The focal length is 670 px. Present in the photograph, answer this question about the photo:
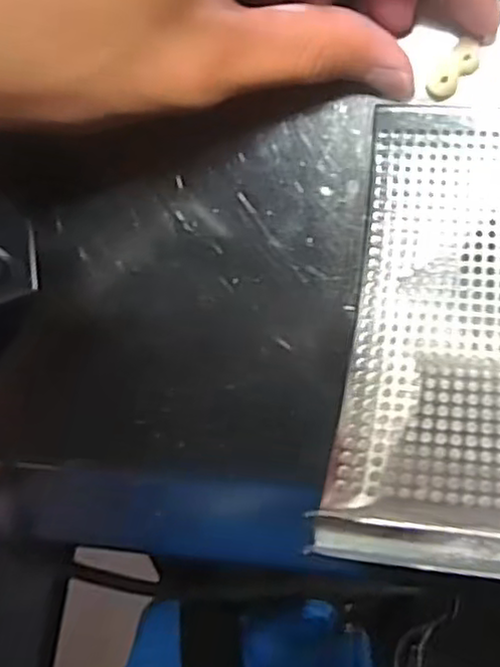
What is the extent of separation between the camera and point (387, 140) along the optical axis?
18.4 cm

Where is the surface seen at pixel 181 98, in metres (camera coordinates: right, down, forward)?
(-0.016, -0.056, 0.156)

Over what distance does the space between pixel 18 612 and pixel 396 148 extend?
40.1 cm

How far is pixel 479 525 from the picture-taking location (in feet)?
0.483

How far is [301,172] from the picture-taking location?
20.0 centimetres

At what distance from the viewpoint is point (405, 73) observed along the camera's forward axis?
0.171 meters

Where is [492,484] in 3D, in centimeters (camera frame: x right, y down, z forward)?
(5.4, 3.2, 15.2)

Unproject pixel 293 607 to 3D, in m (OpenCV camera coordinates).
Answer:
(0.032, 0.158, 0.459)

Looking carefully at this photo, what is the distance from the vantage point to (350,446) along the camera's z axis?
0.165 meters

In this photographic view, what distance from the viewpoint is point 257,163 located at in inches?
8.04

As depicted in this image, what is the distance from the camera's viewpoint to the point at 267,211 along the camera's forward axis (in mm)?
207

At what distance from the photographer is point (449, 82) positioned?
17.4cm

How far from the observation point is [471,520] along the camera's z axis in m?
0.148
